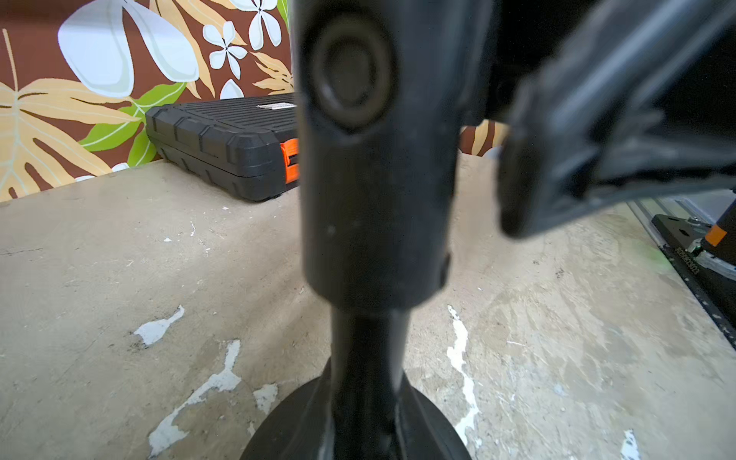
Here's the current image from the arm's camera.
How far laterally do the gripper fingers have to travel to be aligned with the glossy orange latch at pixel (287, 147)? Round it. Maybe 10 cm left.
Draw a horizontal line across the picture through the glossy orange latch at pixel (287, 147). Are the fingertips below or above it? In the picture, the fingertips are below the glossy orange latch at pixel (287, 147).
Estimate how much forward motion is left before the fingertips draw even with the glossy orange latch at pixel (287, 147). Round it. Around 27 cm forward.
